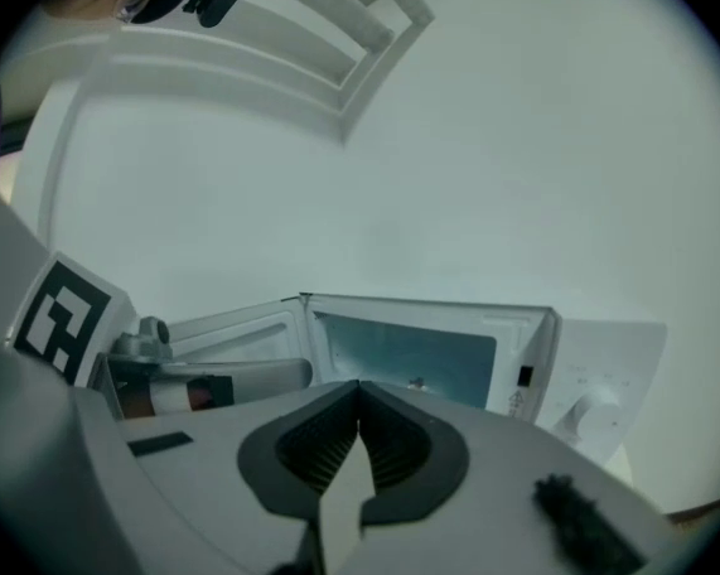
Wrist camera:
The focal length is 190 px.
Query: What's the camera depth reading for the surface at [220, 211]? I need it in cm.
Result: 41.4 cm.
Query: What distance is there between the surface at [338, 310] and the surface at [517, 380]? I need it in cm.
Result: 23.6 cm.
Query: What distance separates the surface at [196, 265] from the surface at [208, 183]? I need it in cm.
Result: 21.6 cm.
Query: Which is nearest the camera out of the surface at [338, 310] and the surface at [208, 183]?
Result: The surface at [338, 310].
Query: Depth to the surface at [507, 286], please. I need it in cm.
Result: 39.0 cm.
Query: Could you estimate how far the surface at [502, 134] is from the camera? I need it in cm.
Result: 32.5 cm.
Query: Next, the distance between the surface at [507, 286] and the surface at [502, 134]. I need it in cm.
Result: 38.2 cm.
